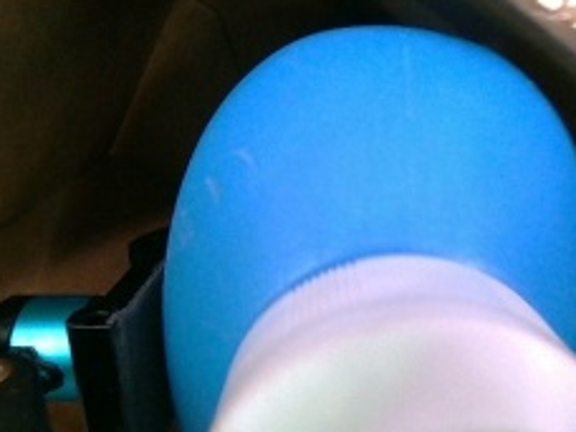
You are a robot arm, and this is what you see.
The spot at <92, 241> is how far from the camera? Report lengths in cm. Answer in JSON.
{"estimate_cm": 15.6}
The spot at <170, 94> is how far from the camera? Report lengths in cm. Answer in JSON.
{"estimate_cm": 22.0}
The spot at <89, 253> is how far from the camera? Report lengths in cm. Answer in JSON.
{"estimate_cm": 15.0}
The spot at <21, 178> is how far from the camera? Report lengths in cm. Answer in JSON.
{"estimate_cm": 13.5}
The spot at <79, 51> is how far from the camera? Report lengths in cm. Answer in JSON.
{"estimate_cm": 13.4}
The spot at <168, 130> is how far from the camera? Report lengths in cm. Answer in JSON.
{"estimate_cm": 22.4}
